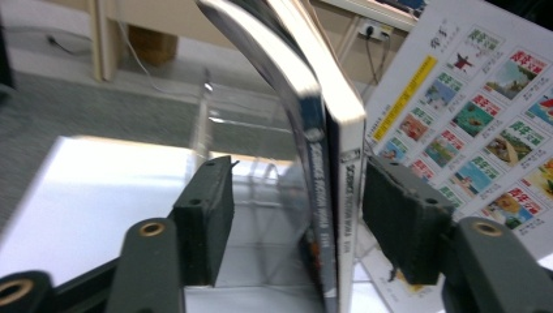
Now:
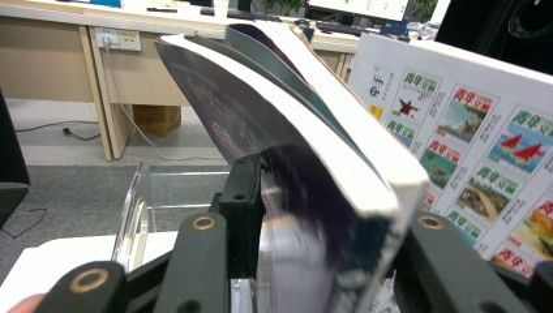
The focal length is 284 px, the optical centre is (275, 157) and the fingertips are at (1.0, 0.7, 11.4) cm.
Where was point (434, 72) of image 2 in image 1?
[500, 32]
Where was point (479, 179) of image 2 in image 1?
[510, 131]
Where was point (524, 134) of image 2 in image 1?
out of view
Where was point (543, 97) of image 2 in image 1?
out of view
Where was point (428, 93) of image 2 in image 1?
[487, 51]
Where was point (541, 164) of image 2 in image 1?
out of view
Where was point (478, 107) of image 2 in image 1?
[530, 69]
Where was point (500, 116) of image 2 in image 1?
[547, 79]
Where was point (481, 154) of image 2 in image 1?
[519, 110]
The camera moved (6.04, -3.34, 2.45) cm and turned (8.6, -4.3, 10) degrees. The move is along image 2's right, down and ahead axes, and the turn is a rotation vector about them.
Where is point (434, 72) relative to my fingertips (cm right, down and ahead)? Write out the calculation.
Match in image 1: (500, 32)
Lens distortion: small
With the camera's turn undone = (500, 32) rotated by (-8.6, 4.3, -10) degrees = (499, 36)
Disparity in x = 499 - 434 = 65 px
Pixels from centre = 499 - 275 = 224 px
Depth = (focal length * move right - pixels from centre * move ahead) / disparity = (284 * 6.04 - 224 * 2.45) / 65 = (1715.36 - 548.8) / 65 = 1166.56 / 65 = 17.9 cm
Right of the camera = (x - centre x) * depth / focal length = (434 - 275) * 17.9 / 284 = 10.0 cm
Down from the camera = (y - centre y) * depth / focal length = (72 - 157) * 17.9 / 284 = -5.4 cm
Offset = (right, down, depth) - fingertips = (10.0, -5.4, 17.9) - (1.0, 0.7, 11.4) = (9.0, -6.1, 6.5) cm
Would closing now pinch that exact spot? no
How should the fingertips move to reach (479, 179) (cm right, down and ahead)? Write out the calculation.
Match in image 1: (510, 131)
Lens distortion: small
With the camera's turn undone = (510, 131) rotated by (-8.6, 4.3, -10) degrees = (540, 129)
Disparity in x = 540 - 479 = 61 px
Pixels from centre = 540 - 275 = 265 px
Depth = (focal length * move right - pixels from centre * move ahead) / disparity = (284 * 6.04 - 265 * 2.45) / 61 = (1715.36 - 649.25) / 61 = 1066.11 / 61 = 17.5 cm
Right of the camera = (x - centre x) * depth / focal length = (479 - 275) * 17.5 / 284 = 12.6 cm
Down from the camera = (y - centre y) * depth / focal length = (179 - 157) * 17.5 / 284 = 1.4 cm
Offset = (right, down, depth) - fingertips = (12.6, 1.4, 17.5) - (1.0, 0.7, 11.4) = (11.6, 0.7, 6.1) cm
Would closing now pinch that exact spot? no
